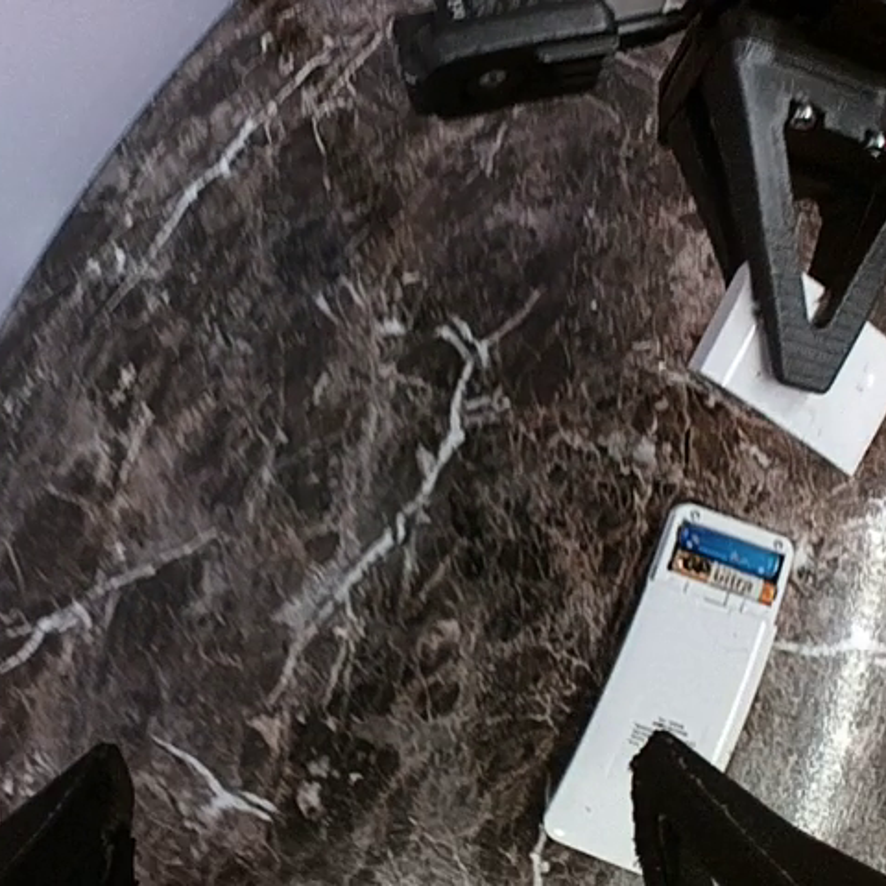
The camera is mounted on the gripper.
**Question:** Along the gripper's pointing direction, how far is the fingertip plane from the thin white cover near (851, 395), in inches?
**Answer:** 2

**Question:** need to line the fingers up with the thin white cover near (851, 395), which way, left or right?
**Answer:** right

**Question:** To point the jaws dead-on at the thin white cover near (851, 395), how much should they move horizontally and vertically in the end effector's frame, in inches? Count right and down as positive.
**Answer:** (5, -2)

